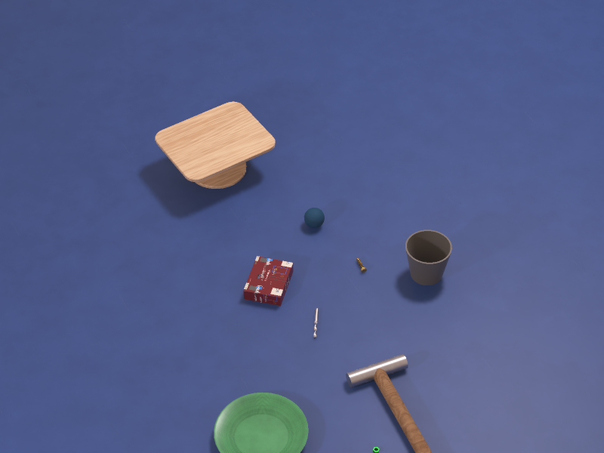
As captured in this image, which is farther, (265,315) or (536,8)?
(536,8)

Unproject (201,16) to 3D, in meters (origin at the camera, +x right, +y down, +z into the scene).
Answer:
(-0.240, -0.501, 3.038)

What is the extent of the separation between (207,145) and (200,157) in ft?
0.124

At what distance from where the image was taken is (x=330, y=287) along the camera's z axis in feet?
7.987

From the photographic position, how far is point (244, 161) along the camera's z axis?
8.423 ft

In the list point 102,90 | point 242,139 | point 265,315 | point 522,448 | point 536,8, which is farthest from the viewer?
point 536,8

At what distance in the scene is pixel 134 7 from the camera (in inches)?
120.78

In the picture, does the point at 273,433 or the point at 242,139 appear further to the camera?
the point at 242,139

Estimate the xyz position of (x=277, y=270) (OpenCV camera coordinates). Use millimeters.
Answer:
(-47, 84, 2431)

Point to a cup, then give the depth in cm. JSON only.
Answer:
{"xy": [427, 256], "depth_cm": 246.4}

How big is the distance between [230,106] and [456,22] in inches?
25.67

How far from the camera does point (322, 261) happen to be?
2.481 m

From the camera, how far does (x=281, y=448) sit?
2.176m

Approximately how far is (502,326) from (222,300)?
1.728ft

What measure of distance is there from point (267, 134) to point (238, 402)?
63.2cm

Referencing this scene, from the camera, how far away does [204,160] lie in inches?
100.89

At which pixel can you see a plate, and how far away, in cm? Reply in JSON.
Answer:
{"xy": [261, 425], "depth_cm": 221.0}

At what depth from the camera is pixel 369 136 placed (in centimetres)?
273.2

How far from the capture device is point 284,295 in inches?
95.18
